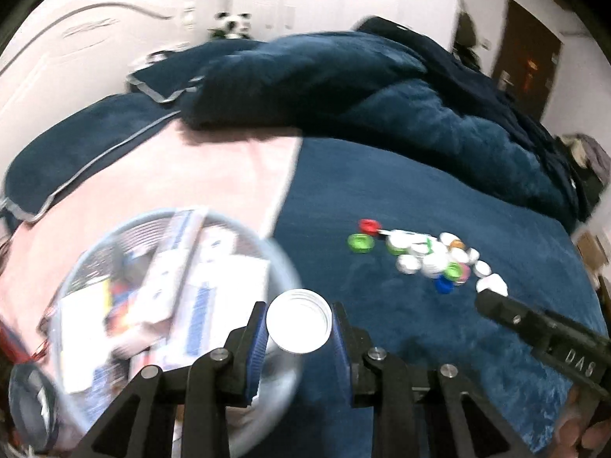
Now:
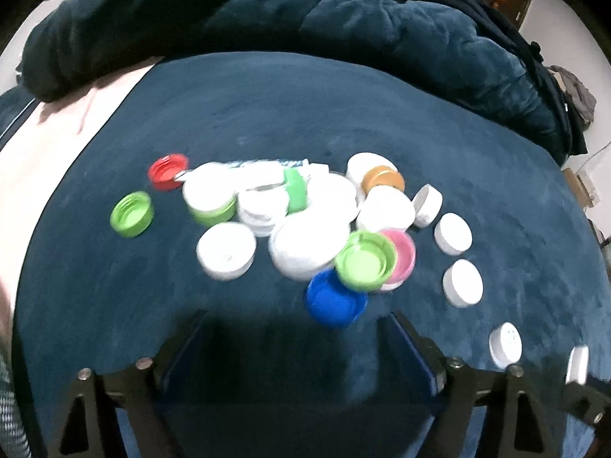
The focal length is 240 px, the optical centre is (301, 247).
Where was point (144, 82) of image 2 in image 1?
[303, 153]
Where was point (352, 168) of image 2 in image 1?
[442, 238]
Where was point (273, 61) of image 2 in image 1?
[387, 161]
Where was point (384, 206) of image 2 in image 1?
[457, 254]
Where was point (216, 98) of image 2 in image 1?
[370, 187]
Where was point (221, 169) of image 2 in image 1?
[402, 233]
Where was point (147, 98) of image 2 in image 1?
[323, 172]
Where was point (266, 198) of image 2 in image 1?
[421, 247]
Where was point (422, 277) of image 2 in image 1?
[469, 284]
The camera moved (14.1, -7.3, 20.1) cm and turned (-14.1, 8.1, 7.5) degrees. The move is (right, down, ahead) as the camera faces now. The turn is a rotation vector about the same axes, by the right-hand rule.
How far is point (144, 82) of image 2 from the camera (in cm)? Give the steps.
Match in image 1: (303, 153)
Lens distortion: too large to triangulate
Depth ≈ 23.0 cm
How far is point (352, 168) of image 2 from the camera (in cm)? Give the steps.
Match in image 1: (442, 238)
Lens distortion: too large to triangulate
Depth ≈ 15.9 cm
